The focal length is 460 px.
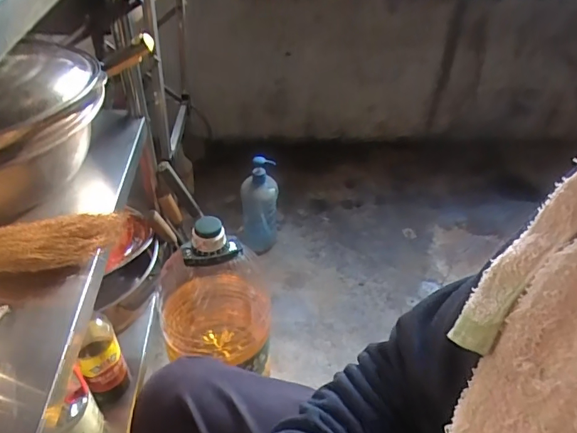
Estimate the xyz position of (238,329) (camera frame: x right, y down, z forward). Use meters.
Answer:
(-0.102, 0.229, 0.941)

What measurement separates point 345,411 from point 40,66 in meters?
0.550

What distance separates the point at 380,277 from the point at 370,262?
58 mm

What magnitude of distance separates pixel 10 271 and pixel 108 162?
366 millimetres

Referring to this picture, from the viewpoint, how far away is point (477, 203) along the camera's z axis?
5.589ft

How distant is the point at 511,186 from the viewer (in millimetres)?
1956

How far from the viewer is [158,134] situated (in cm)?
110.2

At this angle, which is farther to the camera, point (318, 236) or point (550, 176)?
point (550, 176)

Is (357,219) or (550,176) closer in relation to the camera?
(357,219)

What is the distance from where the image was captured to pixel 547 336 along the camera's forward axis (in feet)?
0.729

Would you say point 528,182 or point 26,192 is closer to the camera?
point 26,192

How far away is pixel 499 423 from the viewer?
23.9cm

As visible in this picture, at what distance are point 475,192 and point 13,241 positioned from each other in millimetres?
1535

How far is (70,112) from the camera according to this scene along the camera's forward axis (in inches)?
22.02

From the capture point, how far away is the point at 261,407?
46.8 cm

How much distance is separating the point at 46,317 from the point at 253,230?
0.743 meters

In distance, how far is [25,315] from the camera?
55.9cm

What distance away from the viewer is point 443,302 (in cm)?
36.4

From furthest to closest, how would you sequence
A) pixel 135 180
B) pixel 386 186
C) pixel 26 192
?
1. pixel 386 186
2. pixel 135 180
3. pixel 26 192

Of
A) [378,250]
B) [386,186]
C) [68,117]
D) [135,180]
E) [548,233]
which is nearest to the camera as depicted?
[548,233]

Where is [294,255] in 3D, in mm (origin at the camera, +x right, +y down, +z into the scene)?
(16, 106, 1274)

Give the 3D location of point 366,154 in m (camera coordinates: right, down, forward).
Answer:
(0.284, -0.225, 1.688)

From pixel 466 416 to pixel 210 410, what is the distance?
279 millimetres
